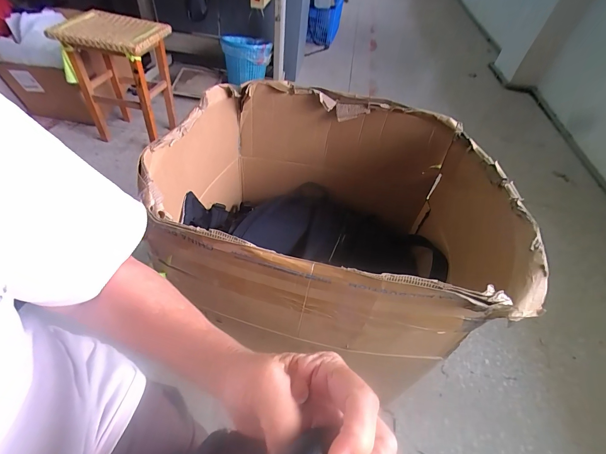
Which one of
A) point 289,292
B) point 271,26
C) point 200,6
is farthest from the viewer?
point 271,26

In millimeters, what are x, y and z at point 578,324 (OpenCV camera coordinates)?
(959, 338, 1073)

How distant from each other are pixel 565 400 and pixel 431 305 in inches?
34.39

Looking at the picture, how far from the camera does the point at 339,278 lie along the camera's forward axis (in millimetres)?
417

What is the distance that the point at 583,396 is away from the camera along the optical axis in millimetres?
941

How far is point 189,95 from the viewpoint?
1995mm

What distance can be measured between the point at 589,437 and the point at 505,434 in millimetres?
263

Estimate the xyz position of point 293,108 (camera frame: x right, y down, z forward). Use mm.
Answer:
(-25, -329, 854)

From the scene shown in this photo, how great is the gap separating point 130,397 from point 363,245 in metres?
0.693

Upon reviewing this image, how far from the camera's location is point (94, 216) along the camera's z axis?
0.282 meters

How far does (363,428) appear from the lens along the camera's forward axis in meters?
0.147

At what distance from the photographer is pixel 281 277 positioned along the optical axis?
1.443ft

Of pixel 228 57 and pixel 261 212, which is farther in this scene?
pixel 228 57

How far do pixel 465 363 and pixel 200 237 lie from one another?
92.5 centimetres

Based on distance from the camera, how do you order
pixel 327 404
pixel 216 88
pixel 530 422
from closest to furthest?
1. pixel 327 404
2. pixel 216 88
3. pixel 530 422

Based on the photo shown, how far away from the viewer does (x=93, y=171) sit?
26.9cm

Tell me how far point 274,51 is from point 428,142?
5.410 feet

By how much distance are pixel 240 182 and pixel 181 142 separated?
13.79 inches

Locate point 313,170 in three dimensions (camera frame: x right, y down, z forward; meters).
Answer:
(0.033, -0.182, 0.992)

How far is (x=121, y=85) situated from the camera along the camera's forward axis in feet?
5.206

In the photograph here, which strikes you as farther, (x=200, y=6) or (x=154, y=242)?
(x=200, y=6)

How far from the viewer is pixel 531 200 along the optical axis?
166.1cm

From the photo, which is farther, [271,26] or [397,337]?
[271,26]
